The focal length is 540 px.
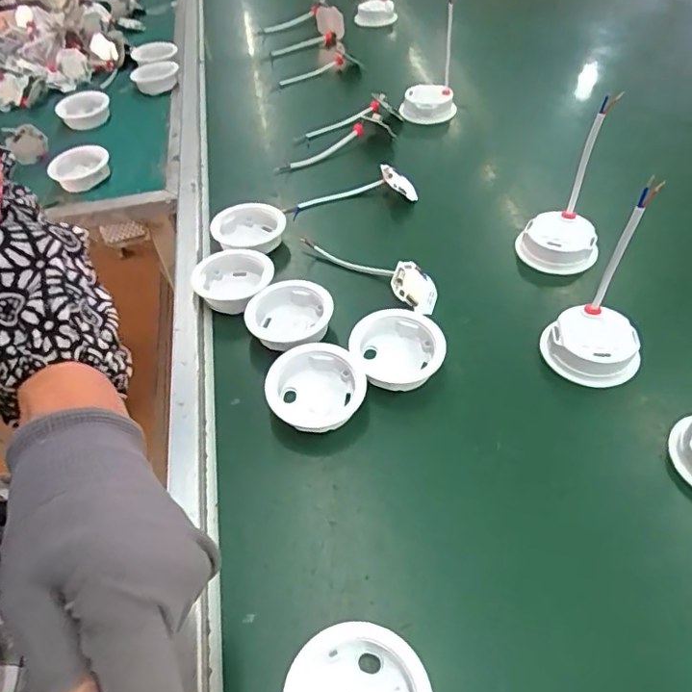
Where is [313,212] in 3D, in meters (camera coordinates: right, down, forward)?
(-0.037, -0.148, 0.607)

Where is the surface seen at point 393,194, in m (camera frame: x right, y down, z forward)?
(0.051, -0.164, 0.600)

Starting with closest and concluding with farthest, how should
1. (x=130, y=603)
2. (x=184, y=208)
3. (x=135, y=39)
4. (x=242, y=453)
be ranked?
(x=130, y=603) < (x=242, y=453) < (x=184, y=208) < (x=135, y=39)

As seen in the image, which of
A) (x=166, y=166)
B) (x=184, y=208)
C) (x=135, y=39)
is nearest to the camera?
(x=184, y=208)

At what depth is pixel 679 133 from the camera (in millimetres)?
702

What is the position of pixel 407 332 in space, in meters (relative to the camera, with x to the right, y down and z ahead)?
(0.050, -0.010, 0.444)

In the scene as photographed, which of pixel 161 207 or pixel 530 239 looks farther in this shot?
pixel 161 207

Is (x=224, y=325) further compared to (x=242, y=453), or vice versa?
(x=224, y=325)

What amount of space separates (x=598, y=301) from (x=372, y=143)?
1.213ft

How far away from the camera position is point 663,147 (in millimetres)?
706

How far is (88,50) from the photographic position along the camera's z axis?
894 mm

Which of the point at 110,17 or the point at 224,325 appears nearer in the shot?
the point at 224,325

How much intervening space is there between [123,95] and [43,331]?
70.2 cm

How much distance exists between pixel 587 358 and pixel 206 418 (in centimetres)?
29.4

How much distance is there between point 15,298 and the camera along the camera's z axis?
27.0 centimetres

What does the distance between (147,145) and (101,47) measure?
305 millimetres

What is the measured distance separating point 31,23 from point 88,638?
3.476 feet

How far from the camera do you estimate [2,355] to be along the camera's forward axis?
0.833ft

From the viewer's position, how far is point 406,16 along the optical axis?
2314mm

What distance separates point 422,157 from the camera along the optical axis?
663mm

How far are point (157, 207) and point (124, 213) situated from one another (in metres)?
0.040

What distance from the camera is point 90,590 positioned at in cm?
17.4

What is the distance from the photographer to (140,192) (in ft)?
2.139
